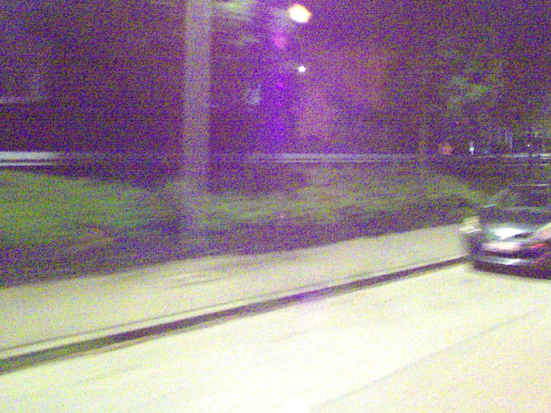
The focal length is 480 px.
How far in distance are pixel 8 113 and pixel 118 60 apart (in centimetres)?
950

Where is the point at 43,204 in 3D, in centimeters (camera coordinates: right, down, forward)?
(-404, -3, 839)

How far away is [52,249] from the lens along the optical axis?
718cm

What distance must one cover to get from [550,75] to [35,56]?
2219 centimetres

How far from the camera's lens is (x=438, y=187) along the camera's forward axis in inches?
638

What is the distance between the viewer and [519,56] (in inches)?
890

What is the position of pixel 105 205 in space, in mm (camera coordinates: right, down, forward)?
(-3078, -34, 8705)

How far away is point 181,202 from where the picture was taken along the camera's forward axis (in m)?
9.11

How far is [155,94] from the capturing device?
11998mm

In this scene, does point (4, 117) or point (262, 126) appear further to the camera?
point (262, 126)

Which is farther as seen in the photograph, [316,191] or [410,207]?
[410,207]

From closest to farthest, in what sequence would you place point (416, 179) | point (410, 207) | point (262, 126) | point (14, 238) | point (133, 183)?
point (14, 238) → point (133, 183) → point (410, 207) → point (416, 179) → point (262, 126)

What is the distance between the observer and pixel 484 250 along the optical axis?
7845mm

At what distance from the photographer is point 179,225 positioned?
29.6ft

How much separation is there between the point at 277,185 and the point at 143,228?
509 centimetres

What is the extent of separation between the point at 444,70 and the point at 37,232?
41.7 ft

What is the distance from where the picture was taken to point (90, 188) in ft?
30.3

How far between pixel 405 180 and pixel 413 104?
319 cm

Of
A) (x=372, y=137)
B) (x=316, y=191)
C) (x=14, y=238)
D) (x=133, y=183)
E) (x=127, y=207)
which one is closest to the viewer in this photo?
(x=14, y=238)

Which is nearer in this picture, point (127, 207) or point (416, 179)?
point (127, 207)

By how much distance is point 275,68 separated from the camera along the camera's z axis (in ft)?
33.9

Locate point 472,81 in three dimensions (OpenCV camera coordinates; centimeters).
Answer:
(639, -390, 1526)

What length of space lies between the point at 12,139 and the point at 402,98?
564 inches
